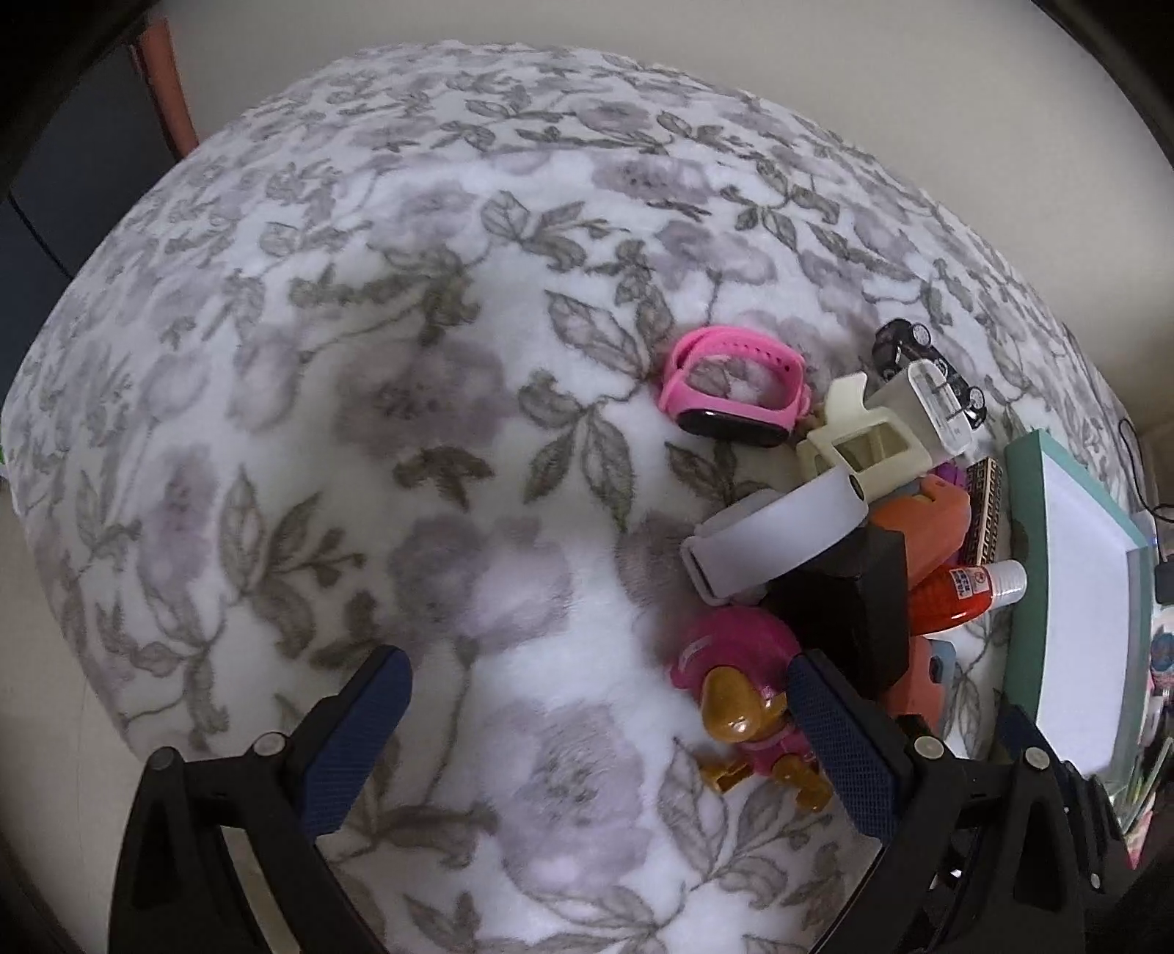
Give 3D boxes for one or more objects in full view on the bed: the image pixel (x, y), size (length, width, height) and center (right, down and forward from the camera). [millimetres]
1. pink fitness band: [695, 412], [66, 52, 16], [61, -38, 170] mm

